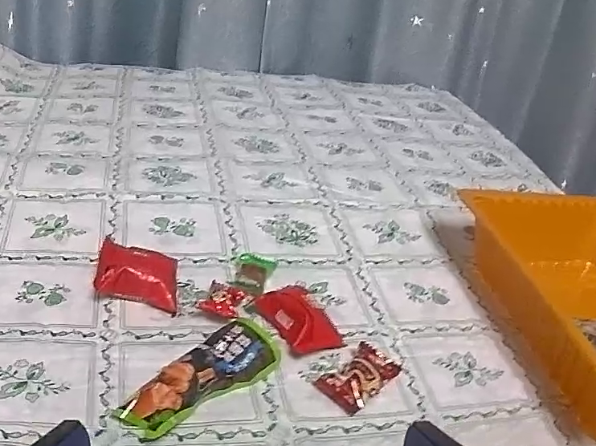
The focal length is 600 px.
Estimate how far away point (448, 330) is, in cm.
44.7
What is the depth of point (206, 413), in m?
0.356
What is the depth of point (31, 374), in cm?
36.1
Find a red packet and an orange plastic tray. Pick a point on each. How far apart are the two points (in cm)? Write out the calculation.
Red packet: at (140, 274), depth ≈ 41.8 cm
Orange plastic tray: at (555, 260), depth ≈ 54.7 cm
Difference across the image ≈ 38.4 cm
Depth difference = 54.7 − 41.8 = 12.9 cm
Straight-line distance = √(difference across the image² + depth difference²) = √(38.4² + 12.9²) = 40.5 cm
